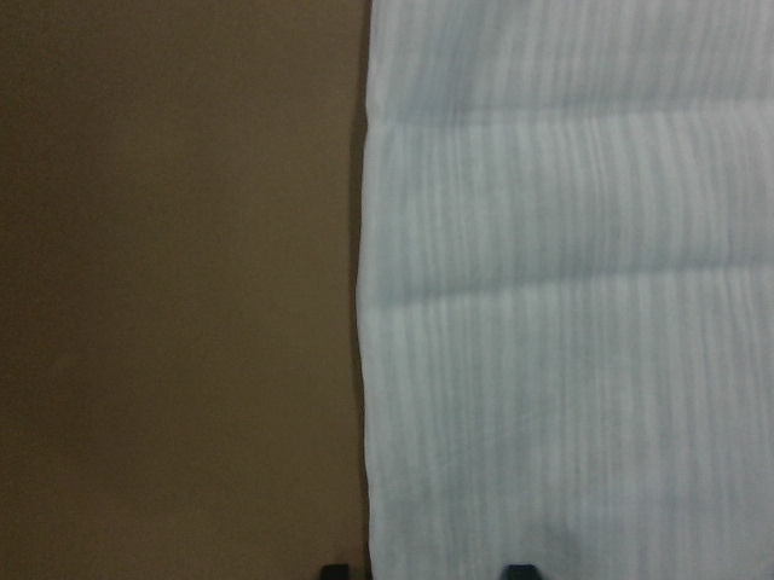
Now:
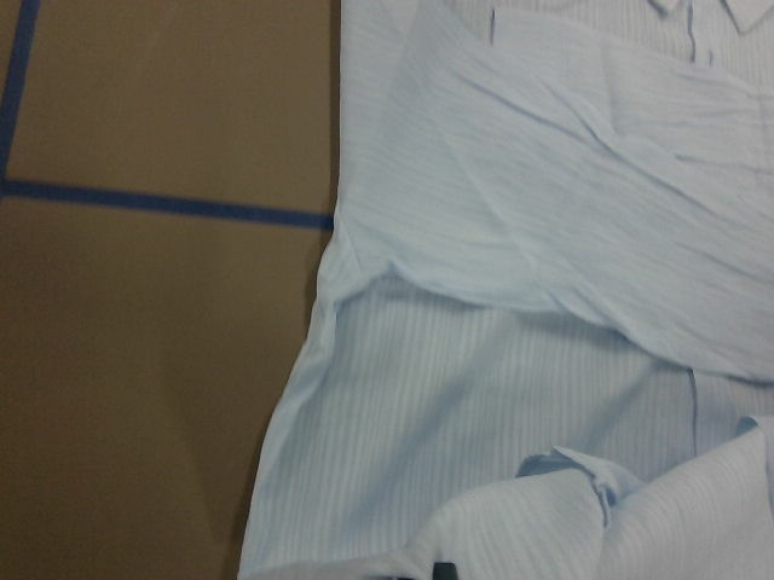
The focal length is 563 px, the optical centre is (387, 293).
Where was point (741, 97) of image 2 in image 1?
out of view
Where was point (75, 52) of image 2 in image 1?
out of view
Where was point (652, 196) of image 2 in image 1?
out of view
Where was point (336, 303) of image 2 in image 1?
out of view
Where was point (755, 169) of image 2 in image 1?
out of view
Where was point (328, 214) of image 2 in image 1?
out of view
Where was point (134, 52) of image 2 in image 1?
out of view
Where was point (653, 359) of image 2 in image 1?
out of view
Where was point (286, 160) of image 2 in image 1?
out of view
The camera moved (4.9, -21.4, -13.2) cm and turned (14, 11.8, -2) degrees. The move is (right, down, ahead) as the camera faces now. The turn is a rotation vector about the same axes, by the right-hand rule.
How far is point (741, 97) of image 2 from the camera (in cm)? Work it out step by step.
Same point in image 1: out of view, so can't triangulate
Depth ≈ 40.6 cm
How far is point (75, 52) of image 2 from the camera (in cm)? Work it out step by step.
Same point in image 1: out of view, so can't triangulate
Depth ≈ 32.9 cm
